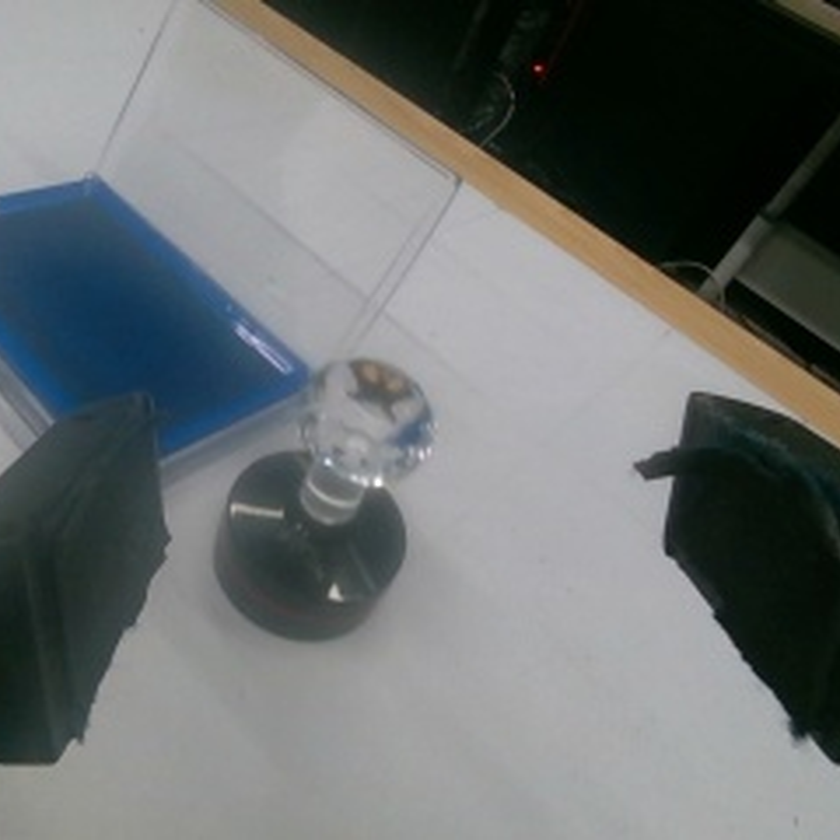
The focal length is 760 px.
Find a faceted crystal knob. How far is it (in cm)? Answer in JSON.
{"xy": [365, 418], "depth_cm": 17.6}
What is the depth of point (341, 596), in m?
0.20
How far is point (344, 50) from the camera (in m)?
1.49
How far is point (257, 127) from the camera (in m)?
0.28
